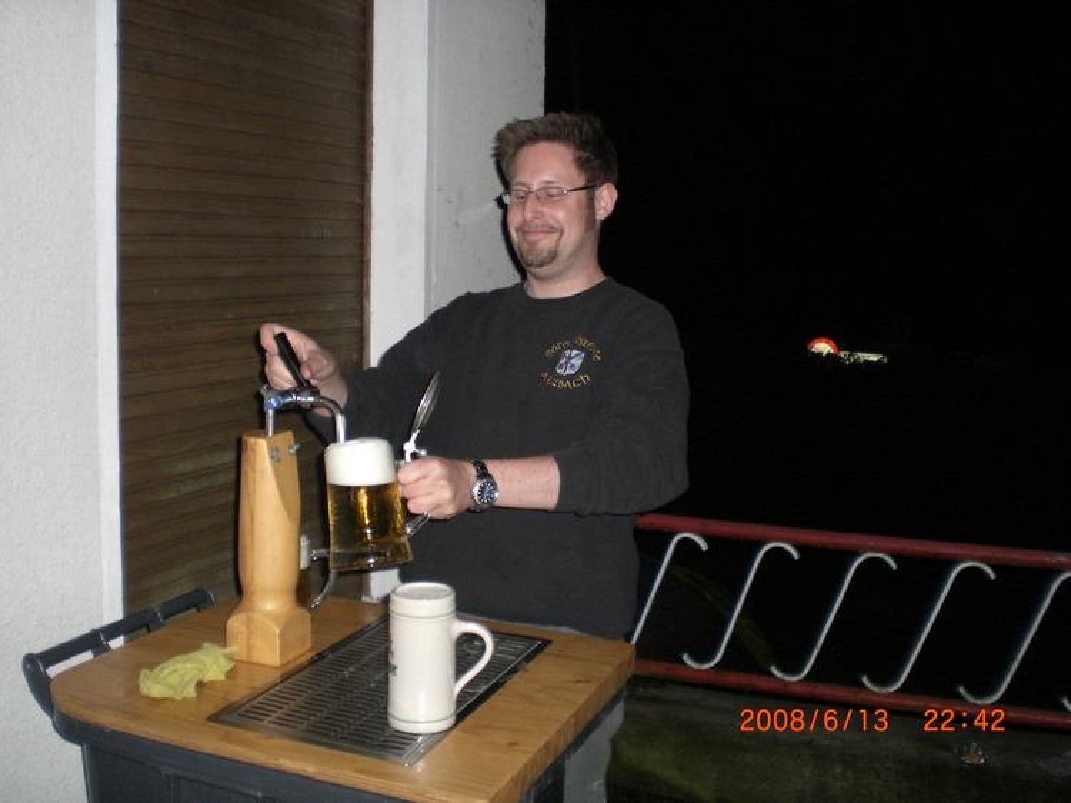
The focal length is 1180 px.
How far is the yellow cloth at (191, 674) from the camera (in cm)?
156.1
